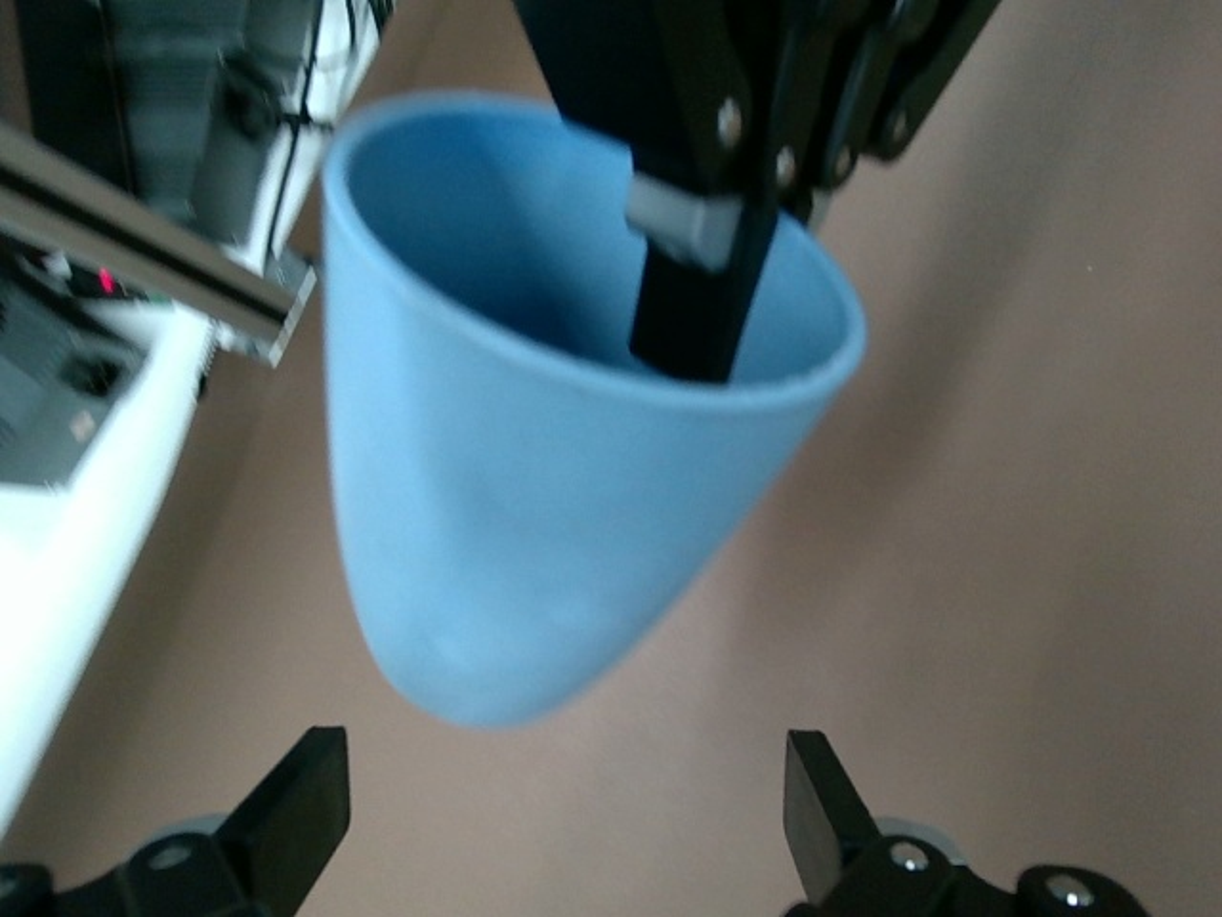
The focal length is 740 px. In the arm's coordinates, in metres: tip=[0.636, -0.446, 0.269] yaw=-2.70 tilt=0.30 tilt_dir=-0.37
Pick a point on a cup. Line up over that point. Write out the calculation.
Cup: pixel (537, 488)
Spot straight below the gripper: (700, 630)
Offset right in the image ≈ 0.001 m
Offset up in the image ≈ 0.056 m
Image right, in the arm's axes = (cos(yaw), sin(yaw)) = (cos(-2.70), sin(-2.70)) = (-0.904, -0.427)
Image up, in the arm's axes = (-sin(yaw), cos(yaw)) = (0.427, -0.904)
Move = offset right · image right + offset up · image up = 0.001 · (-0.904, -0.427) + 0.056 · (0.427, -0.904) = (0.023, -0.051) m
New position = tip + move = (0.636, -0.446) + (0.023, -0.051) = (0.659, -0.497) m
Length of the move = √(0.023² + (-0.051)²) = 0.056 m
Already lined up (within 0.02 m)? 0.056 ≥ 0.02, so no
